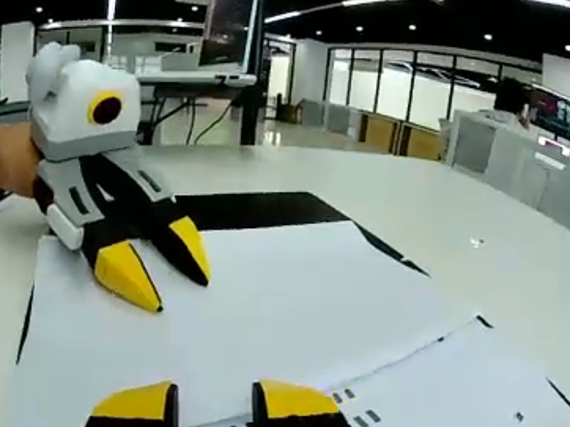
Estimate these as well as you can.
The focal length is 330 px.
**Question:** Is the spot at x=416, y=334 in excess of 90 millimeters from the lens?
**Answer:** Yep

**Question:** Quick one: depth of the spot at x=411, y=21 (millimeters)? Reply in plain English.
**Answer:** Close to 4688 millimeters.

**Question:** Say which is more distant from the camera: the spot at x=339, y=386 or the spot at x=276, y=248. Reply in plain English.
**Answer:** The spot at x=276, y=248 is further.

